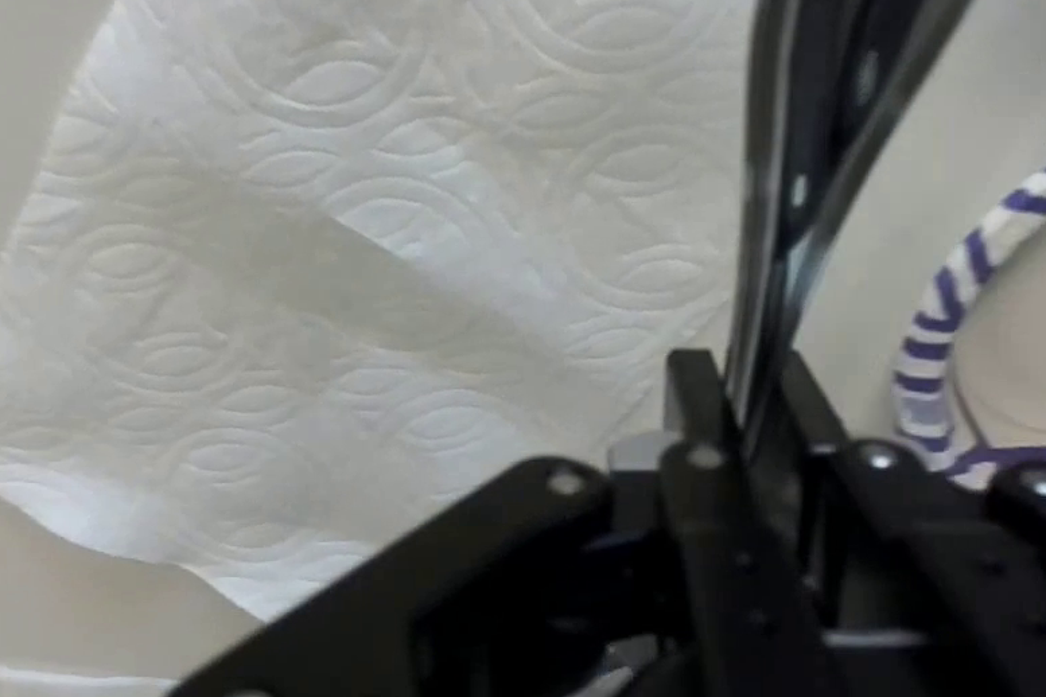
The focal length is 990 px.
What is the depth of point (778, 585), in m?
0.094
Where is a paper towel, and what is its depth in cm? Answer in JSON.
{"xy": [362, 269], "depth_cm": 28.0}
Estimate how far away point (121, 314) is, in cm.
28.7
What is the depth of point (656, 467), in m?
0.129
